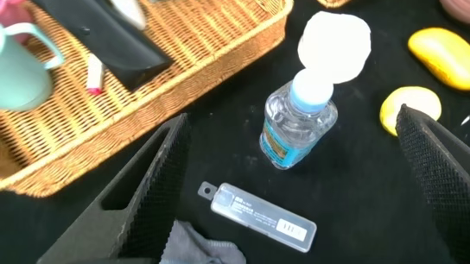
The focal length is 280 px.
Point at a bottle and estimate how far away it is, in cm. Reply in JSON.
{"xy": [300, 108], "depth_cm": 21.8}
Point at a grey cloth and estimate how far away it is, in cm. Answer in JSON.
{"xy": [200, 259], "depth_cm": 29.4}
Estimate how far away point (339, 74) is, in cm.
39.0
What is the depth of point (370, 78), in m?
0.410
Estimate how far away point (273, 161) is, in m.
0.339
